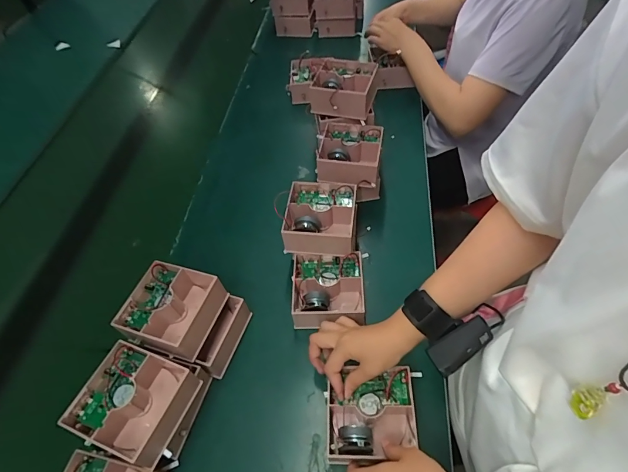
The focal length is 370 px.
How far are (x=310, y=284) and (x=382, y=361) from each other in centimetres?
16.1

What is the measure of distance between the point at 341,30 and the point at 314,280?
751 millimetres

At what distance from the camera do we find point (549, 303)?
25.2 centimetres

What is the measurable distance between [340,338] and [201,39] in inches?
37.43

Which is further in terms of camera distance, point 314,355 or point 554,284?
point 314,355

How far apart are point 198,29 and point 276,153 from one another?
552mm

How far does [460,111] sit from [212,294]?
52.7 cm

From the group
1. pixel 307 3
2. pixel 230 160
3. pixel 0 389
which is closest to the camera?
pixel 0 389

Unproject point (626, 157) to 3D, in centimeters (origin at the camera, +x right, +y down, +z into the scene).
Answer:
(17.7, -4.4, 21.0)

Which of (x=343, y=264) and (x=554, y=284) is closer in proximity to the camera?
(x=554, y=284)

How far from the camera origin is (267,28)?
1.090 meters

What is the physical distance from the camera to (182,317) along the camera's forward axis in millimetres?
493

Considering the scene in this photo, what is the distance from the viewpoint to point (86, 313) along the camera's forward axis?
1.931 feet

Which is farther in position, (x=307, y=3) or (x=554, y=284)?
(x=307, y=3)

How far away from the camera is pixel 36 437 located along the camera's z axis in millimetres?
536

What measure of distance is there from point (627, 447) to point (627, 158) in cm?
15.7

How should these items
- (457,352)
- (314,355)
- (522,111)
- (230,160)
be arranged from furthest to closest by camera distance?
(230,160)
(314,355)
(457,352)
(522,111)

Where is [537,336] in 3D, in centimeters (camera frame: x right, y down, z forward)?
(15.0, 6.7, 24.7)

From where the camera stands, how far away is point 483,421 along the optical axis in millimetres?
379

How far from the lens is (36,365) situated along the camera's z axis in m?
0.566

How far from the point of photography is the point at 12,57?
110.5cm

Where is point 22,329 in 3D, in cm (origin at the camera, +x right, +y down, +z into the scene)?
(-44.8, 14.3, 58.0)

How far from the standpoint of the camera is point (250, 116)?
853 mm
